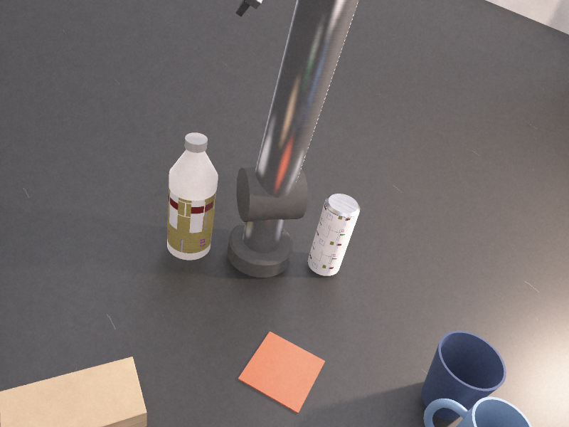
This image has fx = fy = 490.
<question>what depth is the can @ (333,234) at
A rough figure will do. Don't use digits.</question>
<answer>seventy-two centimetres</answer>
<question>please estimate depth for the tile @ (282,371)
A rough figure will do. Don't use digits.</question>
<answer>sixty-three centimetres</answer>
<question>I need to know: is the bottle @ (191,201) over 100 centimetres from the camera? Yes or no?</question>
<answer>no</answer>
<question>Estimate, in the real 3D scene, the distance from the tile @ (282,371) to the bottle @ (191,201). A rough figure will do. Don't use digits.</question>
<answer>twenty-six centimetres</answer>
